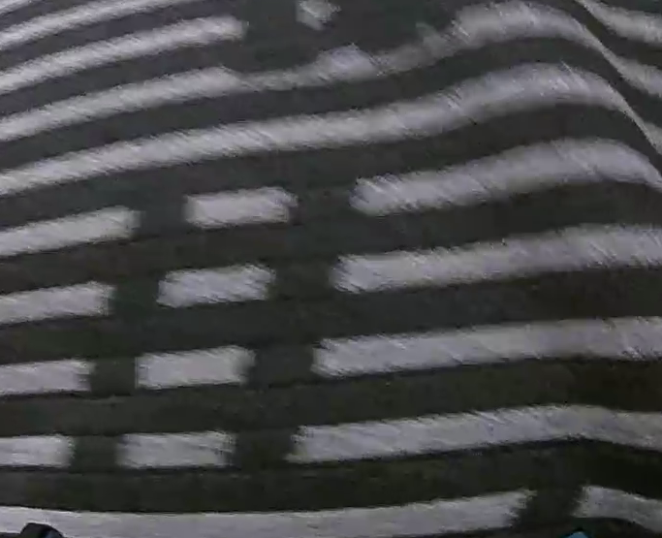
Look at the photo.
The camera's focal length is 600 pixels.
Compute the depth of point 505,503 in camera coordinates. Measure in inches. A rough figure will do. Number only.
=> 5
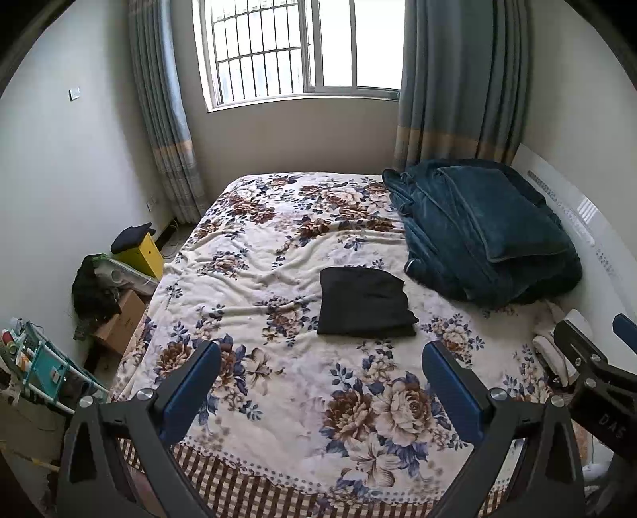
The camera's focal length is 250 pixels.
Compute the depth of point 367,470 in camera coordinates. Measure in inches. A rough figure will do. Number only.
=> 17
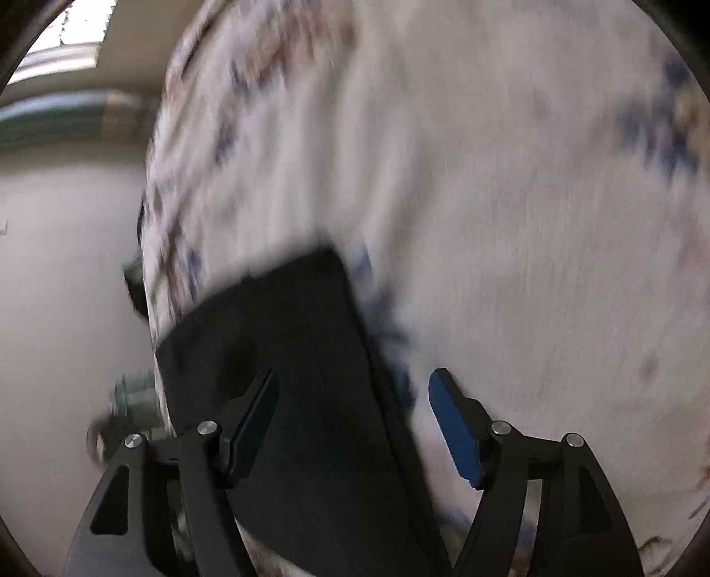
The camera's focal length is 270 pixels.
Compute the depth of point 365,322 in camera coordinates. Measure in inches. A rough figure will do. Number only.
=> 6
